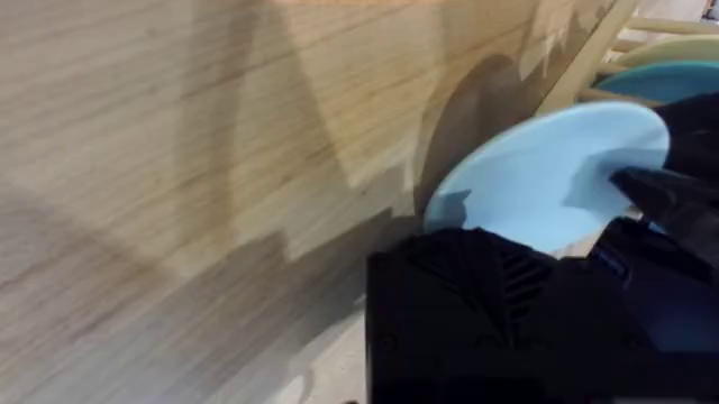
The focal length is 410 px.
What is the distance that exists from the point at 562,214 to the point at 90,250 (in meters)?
0.208

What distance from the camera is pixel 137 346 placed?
0.104 metres

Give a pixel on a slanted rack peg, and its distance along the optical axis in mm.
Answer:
(584,56), 267 mm

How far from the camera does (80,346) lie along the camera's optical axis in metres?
0.093

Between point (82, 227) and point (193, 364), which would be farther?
point (193, 364)

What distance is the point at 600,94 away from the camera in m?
0.252

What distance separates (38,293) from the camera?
0.269 feet

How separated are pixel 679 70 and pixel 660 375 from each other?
0.214 meters

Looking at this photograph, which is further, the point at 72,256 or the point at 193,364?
the point at 193,364

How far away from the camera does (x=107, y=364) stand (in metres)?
0.100

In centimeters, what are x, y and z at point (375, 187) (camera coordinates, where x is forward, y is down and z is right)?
(15.6, -0.7, 0.7)

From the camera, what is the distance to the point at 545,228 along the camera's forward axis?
210mm

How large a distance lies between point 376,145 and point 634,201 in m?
0.122

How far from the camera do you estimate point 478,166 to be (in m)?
0.184

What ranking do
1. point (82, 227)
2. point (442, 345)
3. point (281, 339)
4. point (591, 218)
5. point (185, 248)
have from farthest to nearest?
point (591, 218), point (281, 339), point (442, 345), point (185, 248), point (82, 227)

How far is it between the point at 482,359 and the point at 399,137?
0.082m

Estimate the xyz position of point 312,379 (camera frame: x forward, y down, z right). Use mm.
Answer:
(177, 75, -19)

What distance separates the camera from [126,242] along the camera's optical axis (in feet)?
0.301
